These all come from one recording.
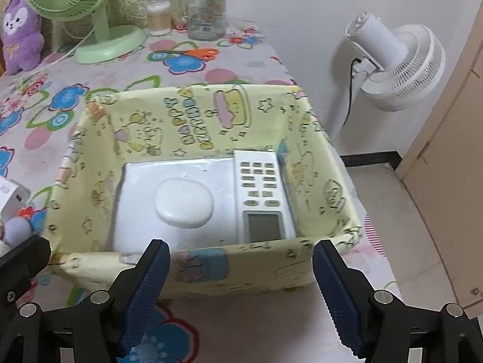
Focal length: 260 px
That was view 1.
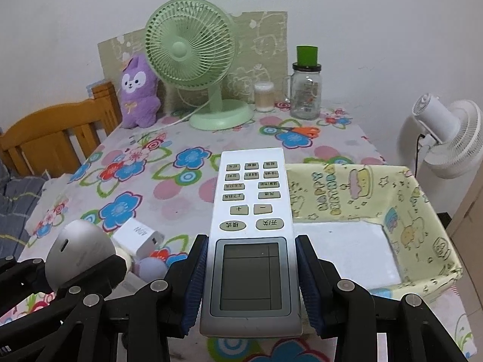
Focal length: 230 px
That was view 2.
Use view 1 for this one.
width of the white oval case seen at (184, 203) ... 54mm
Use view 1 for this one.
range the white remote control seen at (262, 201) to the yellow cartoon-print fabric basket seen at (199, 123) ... 92mm
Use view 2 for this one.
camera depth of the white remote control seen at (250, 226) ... 117mm
